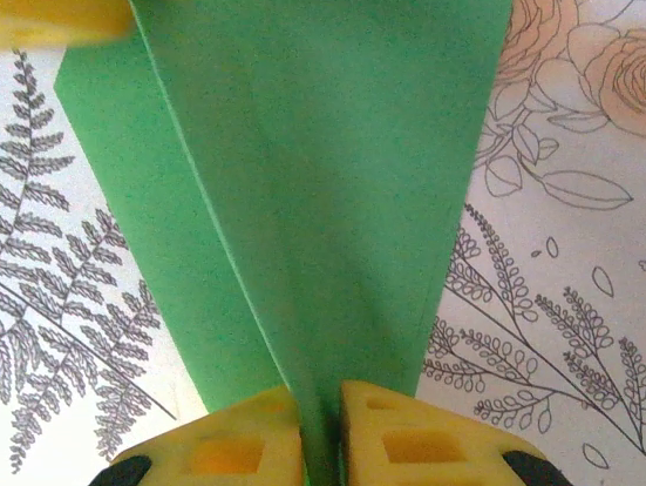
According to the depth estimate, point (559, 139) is 10.5 centimeters from the camera.
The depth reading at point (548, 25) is 10.8 centimeters.
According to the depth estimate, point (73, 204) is 10.2 centimeters from the camera.
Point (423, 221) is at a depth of 10.0 centimeters.
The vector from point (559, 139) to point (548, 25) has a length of 2.8 centimeters.
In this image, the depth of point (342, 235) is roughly 9.9 centimeters.
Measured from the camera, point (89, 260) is 10.0 centimeters away.
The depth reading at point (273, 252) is 9.6 centimeters.
